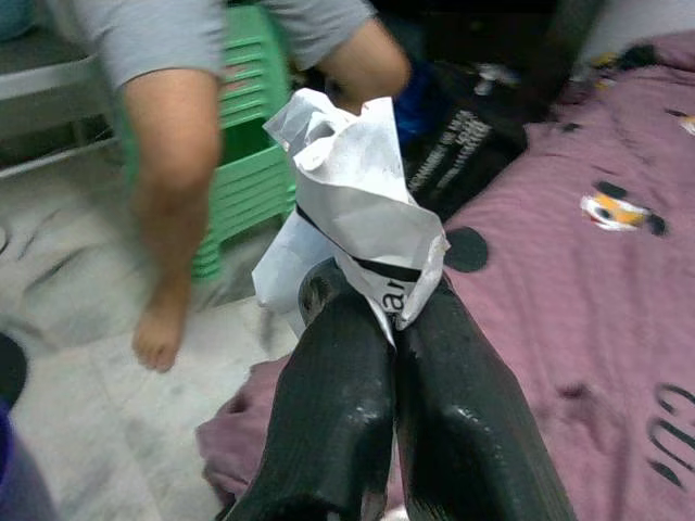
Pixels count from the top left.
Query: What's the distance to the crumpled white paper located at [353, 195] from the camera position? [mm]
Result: About 66mm
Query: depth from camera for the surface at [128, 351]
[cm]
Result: About 88.3cm
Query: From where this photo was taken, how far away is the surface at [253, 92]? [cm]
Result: About 87.0cm
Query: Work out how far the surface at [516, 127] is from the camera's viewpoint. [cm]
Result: About 104.1cm
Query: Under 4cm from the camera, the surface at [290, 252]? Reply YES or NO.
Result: NO
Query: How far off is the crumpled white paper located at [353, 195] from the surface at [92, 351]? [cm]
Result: About 97.3cm
